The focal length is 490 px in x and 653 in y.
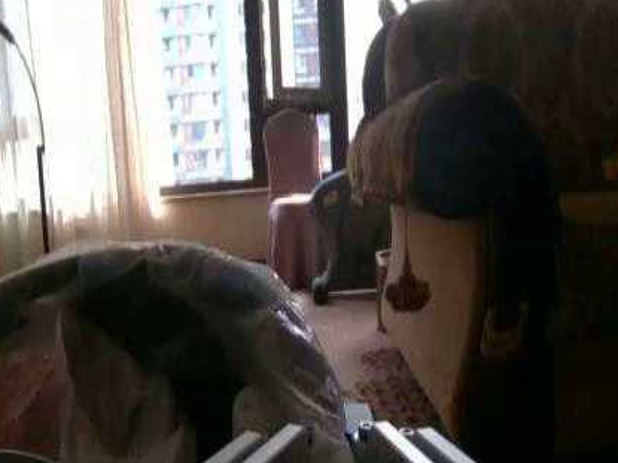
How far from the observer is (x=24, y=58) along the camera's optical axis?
3224 millimetres

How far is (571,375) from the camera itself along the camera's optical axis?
99.2cm

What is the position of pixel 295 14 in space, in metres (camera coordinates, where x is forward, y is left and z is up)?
(3.580, 0.100, 1.185)

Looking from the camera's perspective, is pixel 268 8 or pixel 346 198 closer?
pixel 346 198

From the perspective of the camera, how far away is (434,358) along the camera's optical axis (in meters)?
1.17

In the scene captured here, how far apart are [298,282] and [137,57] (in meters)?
1.68

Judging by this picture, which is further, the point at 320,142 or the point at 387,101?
the point at 320,142

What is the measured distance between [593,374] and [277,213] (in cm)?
222.7

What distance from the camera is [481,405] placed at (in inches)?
40.22

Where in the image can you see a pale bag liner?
(100,326)

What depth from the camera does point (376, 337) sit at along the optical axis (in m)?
2.02

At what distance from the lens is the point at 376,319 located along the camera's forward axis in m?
2.27

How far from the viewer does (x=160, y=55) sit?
11.890 ft

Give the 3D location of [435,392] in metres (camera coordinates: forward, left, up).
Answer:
(1.164, -0.305, -0.292)

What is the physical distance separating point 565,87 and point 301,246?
1763 millimetres

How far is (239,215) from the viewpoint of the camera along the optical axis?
3537 mm

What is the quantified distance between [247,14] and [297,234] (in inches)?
55.82

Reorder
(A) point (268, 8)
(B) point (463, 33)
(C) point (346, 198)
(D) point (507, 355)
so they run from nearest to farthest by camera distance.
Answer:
(D) point (507, 355)
(B) point (463, 33)
(C) point (346, 198)
(A) point (268, 8)
